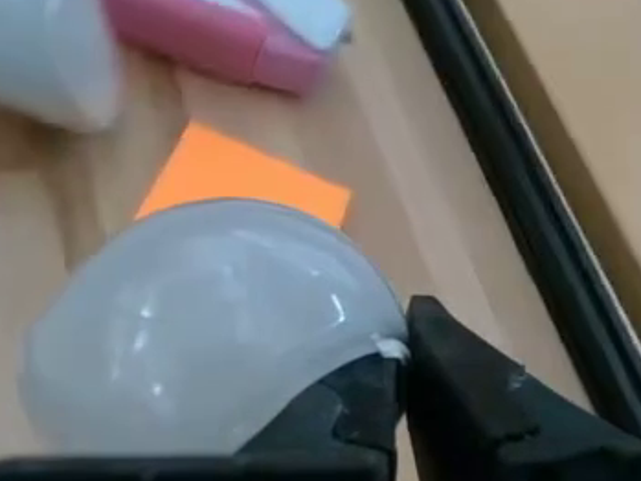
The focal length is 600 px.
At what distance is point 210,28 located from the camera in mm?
250

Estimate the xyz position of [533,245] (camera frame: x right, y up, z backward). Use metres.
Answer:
(0.099, -0.002, -0.273)

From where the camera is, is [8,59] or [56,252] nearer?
[8,59]

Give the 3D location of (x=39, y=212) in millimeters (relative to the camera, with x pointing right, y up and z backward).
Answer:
(-101, 10, -216)

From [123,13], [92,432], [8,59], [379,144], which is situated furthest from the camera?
[379,144]

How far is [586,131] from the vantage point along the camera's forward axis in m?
0.34

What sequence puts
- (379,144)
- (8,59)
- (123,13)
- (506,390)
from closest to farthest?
(506,390), (8,59), (123,13), (379,144)

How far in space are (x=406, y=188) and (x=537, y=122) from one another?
0.394ft

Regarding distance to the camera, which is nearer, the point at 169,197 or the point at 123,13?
the point at 169,197

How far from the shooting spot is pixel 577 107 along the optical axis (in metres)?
0.34

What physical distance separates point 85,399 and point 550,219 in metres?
0.23

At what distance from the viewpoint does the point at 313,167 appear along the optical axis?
26.0 centimetres

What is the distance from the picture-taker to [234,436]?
0.312ft

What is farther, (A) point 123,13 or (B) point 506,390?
(A) point 123,13

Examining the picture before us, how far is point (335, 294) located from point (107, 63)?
148 millimetres

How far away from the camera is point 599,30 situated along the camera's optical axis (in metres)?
0.39

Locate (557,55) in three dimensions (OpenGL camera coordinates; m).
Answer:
(0.145, 0.113, -0.358)

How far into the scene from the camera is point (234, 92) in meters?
0.27

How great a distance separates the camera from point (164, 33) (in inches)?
9.91

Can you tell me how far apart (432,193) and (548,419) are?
0.22 m

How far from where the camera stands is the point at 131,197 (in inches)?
9.02

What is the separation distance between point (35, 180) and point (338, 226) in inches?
4.54

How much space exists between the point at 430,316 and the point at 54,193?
17.3cm
